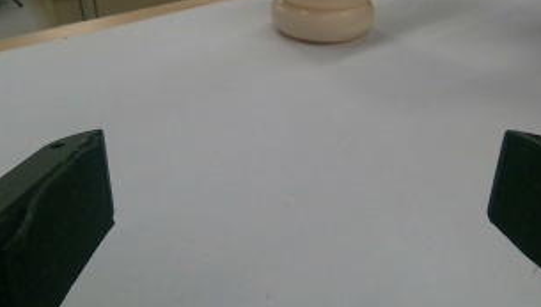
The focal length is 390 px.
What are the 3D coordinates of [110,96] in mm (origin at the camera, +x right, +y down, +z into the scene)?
(-120, -43, 284)

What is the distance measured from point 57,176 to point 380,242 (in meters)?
0.149

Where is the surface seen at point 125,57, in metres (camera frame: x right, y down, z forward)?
(-0.131, -0.086, 0.339)

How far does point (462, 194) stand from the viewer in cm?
21.0

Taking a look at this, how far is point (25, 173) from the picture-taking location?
6.9cm

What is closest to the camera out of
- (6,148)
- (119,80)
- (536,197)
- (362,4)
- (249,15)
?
(536,197)

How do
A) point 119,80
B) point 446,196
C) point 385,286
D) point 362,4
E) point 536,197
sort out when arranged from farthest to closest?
point 362,4 > point 119,80 > point 446,196 > point 385,286 > point 536,197

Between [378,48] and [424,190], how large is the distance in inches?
7.58

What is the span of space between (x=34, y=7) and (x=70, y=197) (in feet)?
6.272

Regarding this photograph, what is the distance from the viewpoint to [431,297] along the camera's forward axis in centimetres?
16.1

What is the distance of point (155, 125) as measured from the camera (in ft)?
0.837

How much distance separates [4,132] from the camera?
24.5 centimetres

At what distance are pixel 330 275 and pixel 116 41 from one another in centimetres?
31.3

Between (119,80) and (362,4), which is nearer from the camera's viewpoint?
(119,80)

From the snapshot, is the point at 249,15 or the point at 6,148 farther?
the point at 249,15

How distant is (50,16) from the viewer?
137.1cm

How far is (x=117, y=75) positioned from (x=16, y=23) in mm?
2635

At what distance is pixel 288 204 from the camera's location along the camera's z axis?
7.88 inches

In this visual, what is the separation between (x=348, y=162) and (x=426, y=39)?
0.725 feet

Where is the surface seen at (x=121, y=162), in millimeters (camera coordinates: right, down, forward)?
(-88, 5, 225)

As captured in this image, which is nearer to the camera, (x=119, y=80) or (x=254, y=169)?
(x=254, y=169)

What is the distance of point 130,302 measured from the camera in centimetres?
15.5

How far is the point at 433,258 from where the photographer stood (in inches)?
6.94
